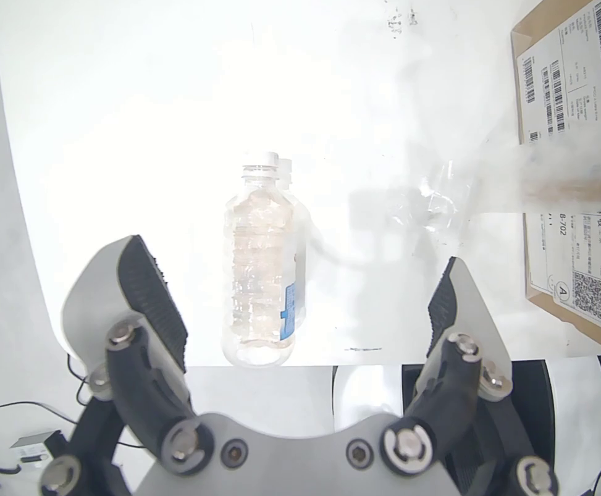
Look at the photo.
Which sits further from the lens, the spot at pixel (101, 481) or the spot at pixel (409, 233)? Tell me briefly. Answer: Farther: the spot at pixel (409, 233)
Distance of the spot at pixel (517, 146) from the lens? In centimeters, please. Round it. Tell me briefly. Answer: Roughly 25 centimeters from the viewpoint.
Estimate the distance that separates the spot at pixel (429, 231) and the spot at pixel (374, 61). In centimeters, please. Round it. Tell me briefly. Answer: Roughly 16 centimeters in a straight line.
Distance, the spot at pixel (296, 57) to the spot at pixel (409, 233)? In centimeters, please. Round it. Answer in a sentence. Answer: That's roughly 19 centimeters.
